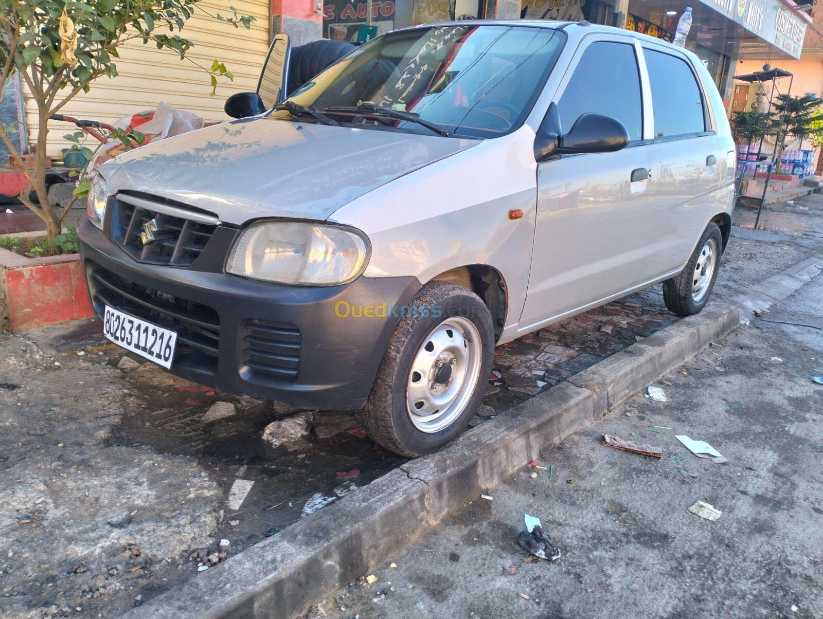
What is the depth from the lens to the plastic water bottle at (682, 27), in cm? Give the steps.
Opposite edges: (689, 6), (678, 46)
True size across the line of sight ≈ 36.5 cm
Apparent size = √((689 - 678)² + (46 - 6)²) = 41 px
Focal length ≈ 660 px
Distance from the camera = focal length · true size / apparent size = 660 · 36.5 / 41 = 587.6 cm
